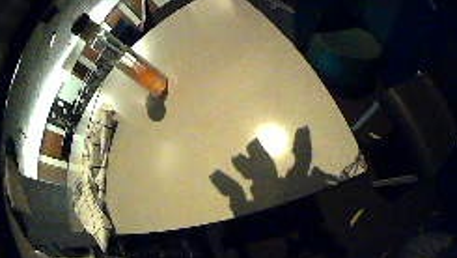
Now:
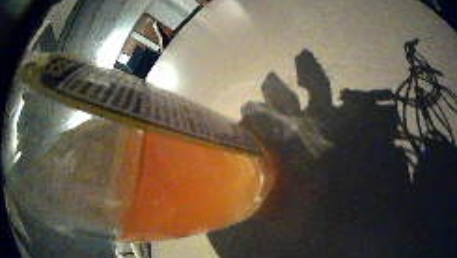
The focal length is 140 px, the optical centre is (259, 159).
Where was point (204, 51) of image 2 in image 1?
[165, 45]
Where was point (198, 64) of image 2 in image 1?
[161, 51]
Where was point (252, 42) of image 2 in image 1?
[181, 45]
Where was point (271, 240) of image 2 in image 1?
[160, 99]
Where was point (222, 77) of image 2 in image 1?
[166, 59]
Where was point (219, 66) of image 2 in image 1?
[167, 54]
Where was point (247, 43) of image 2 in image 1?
[179, 46]
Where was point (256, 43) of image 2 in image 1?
[181, 46]
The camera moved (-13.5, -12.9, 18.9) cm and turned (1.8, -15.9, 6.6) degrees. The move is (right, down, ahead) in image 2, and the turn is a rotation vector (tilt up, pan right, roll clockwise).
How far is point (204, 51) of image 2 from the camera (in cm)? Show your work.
Same point in image 1: (165, 45)
Lens distortion: too large to triangulate
Depth by eye: about 16.7 cm
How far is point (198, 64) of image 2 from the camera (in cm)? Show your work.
Same point in image 1: (161, 51)
Lens distortion: too large to triangulate
Depth by eye: about 16.3 cm
